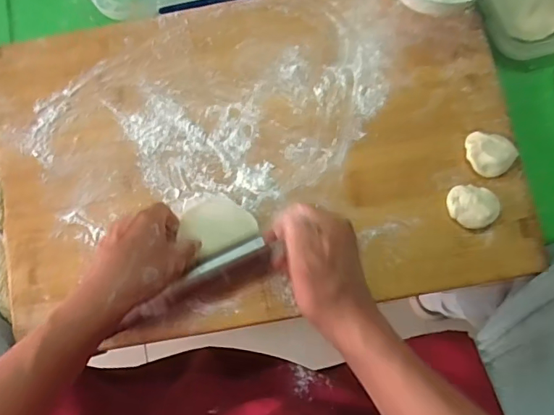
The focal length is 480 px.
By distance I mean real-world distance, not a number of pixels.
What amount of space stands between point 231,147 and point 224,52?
0.114 m

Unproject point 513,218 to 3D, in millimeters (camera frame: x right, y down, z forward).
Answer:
(254, 14, 555)

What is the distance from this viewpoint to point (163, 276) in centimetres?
41.6

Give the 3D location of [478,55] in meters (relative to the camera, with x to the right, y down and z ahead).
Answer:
(0.228, -0.174, 0.593)

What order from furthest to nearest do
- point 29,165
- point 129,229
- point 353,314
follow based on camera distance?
point 29,165 → point 129,229 → point 353,314

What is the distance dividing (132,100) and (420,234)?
36.1 centimetres

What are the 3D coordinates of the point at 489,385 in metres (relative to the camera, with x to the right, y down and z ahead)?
(0.203, 0.173, 0.480)

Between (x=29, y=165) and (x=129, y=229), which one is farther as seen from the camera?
(x=29, y=165)

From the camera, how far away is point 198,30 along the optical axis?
0.572 meters

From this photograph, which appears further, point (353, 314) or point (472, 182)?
point (472, 182)

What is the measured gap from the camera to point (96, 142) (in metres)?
0.543

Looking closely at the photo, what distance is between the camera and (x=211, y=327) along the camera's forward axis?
0.515 meters

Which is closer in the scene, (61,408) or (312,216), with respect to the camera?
(312,216)

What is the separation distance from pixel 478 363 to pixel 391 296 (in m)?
0.106

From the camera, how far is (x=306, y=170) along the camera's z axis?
55.4cm

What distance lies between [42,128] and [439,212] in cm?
46.1

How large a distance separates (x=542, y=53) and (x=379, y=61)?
0.194 m

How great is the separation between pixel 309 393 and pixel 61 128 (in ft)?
1.404

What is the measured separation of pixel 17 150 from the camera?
0.538 metres

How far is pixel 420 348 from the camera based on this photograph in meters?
0.590

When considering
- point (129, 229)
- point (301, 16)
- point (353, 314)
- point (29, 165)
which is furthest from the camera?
point (301, 16)

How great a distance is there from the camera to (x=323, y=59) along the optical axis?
22.95 inches

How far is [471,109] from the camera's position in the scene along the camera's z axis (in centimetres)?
57.8
